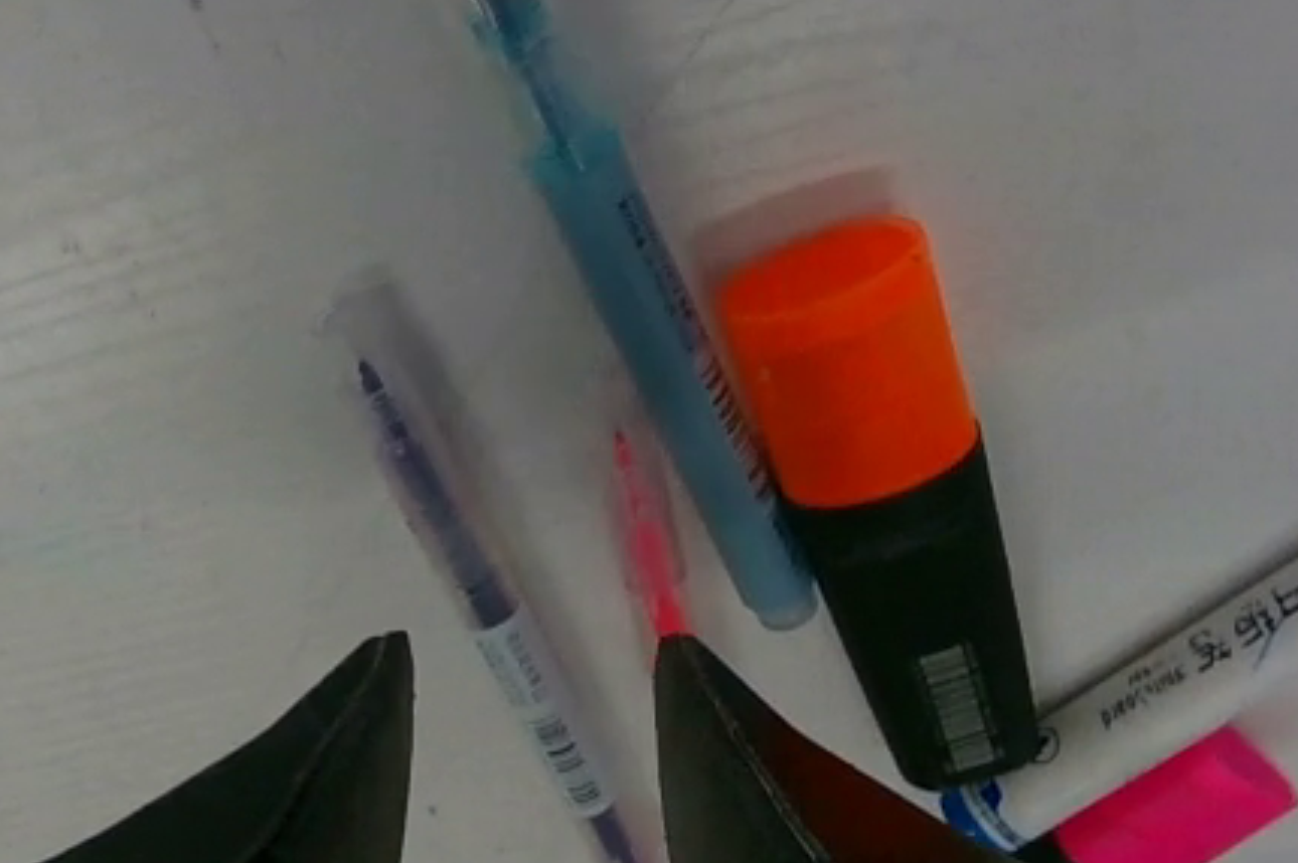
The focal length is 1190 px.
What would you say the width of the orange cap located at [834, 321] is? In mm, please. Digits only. 26
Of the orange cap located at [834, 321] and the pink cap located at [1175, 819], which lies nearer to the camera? orange cap
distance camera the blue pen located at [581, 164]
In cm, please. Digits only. 14.2
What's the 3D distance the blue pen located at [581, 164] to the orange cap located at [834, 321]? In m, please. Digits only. 0.036
